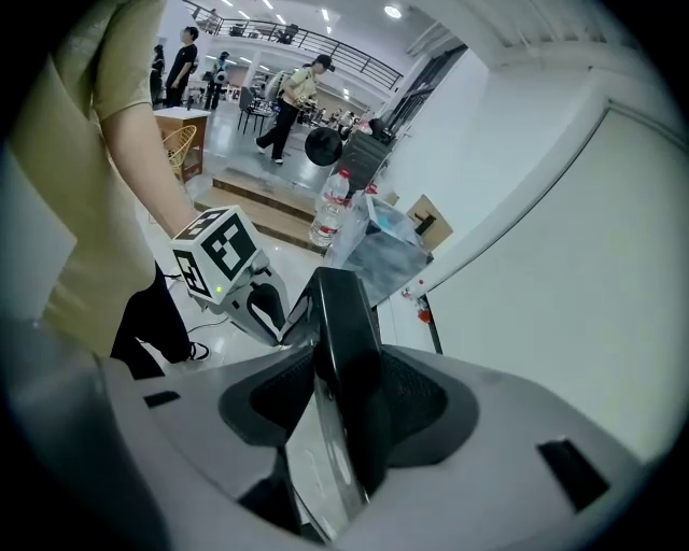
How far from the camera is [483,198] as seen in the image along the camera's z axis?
0.78 meters

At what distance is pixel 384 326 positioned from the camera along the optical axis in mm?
1288

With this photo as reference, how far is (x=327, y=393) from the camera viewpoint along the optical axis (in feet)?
0.30

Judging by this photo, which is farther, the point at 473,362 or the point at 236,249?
the point at 473,362

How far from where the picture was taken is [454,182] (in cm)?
102.8

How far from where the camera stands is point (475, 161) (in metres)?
0.87

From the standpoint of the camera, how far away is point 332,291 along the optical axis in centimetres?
12.0

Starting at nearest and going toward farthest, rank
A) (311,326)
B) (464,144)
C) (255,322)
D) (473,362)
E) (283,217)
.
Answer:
(311,326) < (255,322) < (473,362) < (464,144) < (283,217)

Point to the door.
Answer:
(560, 258)

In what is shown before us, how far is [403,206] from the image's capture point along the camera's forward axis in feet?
5.29

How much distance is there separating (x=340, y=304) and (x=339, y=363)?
4.1cm

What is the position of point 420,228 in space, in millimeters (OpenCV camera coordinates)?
(525, -287, 1110)

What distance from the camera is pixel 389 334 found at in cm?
121.3

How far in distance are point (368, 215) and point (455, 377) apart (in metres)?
0.92

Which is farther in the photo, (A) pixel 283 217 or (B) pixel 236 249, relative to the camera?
(A) pixel 283 217

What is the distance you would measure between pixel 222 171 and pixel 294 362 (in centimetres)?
228.5

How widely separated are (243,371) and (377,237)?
2.836ft

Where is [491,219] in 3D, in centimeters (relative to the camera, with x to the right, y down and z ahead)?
(82.8, -28.5, 74.1)
